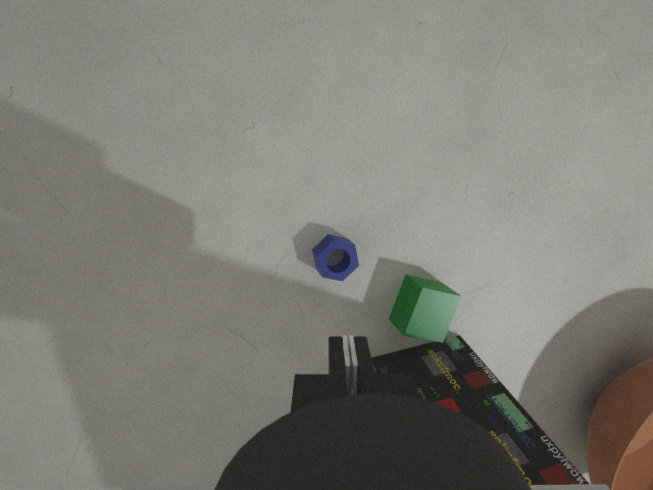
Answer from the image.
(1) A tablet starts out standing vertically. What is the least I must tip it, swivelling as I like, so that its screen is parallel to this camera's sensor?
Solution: 66°
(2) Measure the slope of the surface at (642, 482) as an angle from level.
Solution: 48°
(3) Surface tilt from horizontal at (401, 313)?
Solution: 90°
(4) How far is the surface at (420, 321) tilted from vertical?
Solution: 90°
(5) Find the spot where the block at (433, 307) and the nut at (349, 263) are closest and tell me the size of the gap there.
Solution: 3.3 centimeters
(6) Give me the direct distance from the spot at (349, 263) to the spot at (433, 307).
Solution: 5.0 centimeters
